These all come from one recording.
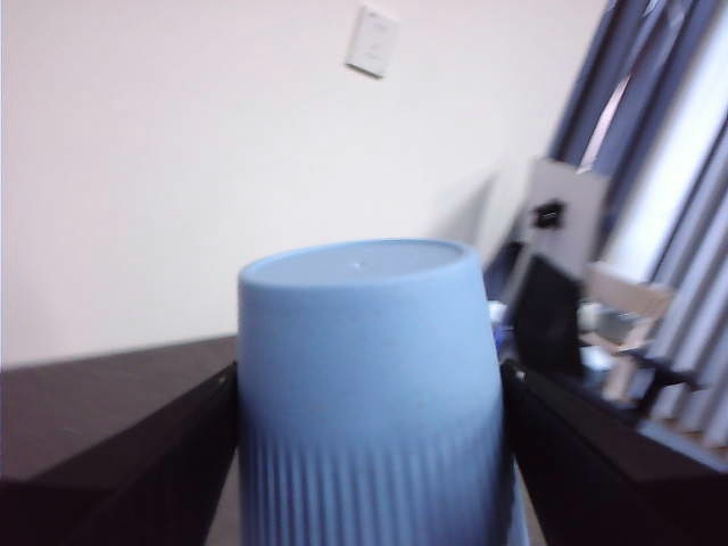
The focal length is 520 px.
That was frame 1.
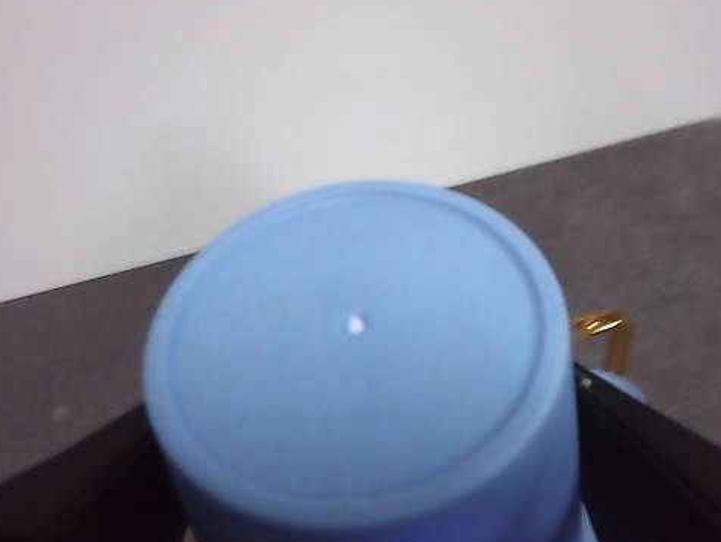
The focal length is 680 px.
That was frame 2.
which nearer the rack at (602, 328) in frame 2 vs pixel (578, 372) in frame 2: pixel (578, 372) in frame 2
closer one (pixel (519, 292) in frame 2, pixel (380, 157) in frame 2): pixel (519, 292) in frame 2
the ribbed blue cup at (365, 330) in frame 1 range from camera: 9.2 centimeters
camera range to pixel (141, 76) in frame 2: 67.6 centimeters
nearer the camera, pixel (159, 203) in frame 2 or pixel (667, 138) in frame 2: pixel (159, 203) in frame 2
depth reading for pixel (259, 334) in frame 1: 10.0 centimeters
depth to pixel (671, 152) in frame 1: 223.5 centimeters
